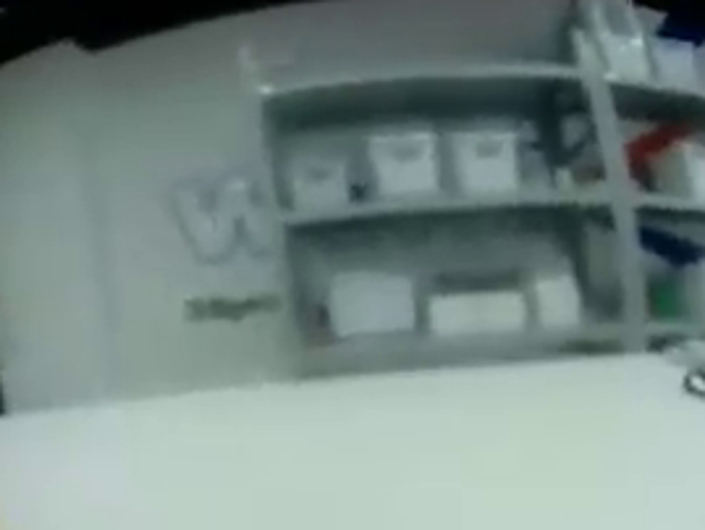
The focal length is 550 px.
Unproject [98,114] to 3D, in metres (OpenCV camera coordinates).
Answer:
(-1.320, -0.912, 2.810)

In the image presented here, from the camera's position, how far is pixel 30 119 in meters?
2.642

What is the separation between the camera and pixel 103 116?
2827 mm

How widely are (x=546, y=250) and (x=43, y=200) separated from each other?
2.623 m

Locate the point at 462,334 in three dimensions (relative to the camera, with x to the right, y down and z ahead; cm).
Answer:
(48.5, 28.2, 241.3)

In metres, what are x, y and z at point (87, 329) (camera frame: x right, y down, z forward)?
(-1.335, 0.290, 2.596)

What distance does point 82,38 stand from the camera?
2727 mm

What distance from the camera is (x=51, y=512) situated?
44.7cm

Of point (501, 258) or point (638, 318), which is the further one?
point (501, 258)

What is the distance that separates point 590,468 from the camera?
48.3 cm

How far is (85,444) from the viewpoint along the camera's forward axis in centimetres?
73.7

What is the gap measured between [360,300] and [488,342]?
0.588 meters

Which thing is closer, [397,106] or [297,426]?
[297,426]

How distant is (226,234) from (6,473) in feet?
7.466

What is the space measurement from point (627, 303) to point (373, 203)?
1.158 m

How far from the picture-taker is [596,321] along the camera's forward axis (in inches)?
104.91

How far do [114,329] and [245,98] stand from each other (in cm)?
142.9

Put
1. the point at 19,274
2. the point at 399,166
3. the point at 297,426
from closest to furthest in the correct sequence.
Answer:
the point at 297,426 → the point at 399,166 → the point at 19,274

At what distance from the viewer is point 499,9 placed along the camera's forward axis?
293.6 centimetres

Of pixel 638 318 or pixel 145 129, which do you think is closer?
pixel 638 318

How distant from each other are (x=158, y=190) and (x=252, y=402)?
213.1 cm

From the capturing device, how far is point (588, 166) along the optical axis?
2.840 m

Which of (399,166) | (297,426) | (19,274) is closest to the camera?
(297,426)
